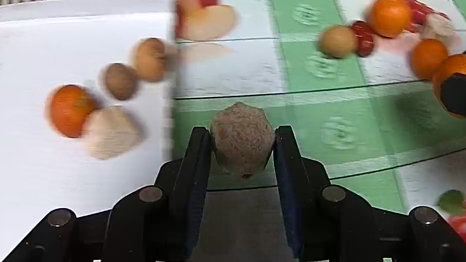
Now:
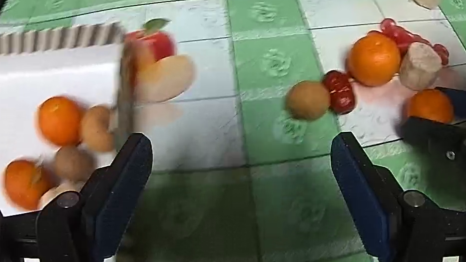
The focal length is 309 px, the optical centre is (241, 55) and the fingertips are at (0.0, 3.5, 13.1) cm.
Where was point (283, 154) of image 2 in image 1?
[316, 85]
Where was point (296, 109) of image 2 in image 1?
[327, 50]
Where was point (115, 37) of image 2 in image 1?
out of view
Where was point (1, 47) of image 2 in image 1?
out of view
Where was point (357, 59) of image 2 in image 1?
[376, 15]
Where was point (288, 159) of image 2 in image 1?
[321, 90]
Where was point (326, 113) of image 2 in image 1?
[352, 55]
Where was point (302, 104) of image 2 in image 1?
[332, 47]
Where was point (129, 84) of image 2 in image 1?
[177, 26]
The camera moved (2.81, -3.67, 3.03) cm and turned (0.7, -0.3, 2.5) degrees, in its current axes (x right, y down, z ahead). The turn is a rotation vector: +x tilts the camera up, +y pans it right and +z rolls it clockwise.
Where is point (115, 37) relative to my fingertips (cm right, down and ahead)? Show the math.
Match in image 1: out of view, so can't triangulate
Depth by eye ≈ 19.0 cm
Right of the camera ≈ -8.3 cm
Down from the camera ≈ -1.2 cm
From the fingertips = (right, down, depth) − fingertips = (-8.3, -1.2, 19.0) − (0.0, 3.5, 13.1) = (-8.3, -4.7, 5.9) cm
Is that point where the fingertips would close? no
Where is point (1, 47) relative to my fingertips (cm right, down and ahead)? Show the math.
Match in image 1: out of view, so can't triangulate
Depth by eye ≈ 18.0 cm
Right of the camera ≈ -18.0 cm
Down from the camera ≈ -0.6 cm
From the fingertips = (right, down, depth) − fingertips = (-18.0, -0.6, 18.0) − (0.0, 3.5, 13.1) = (-18.0, -4.1, 4.9) cm
Is that point where the fingertips would close? no
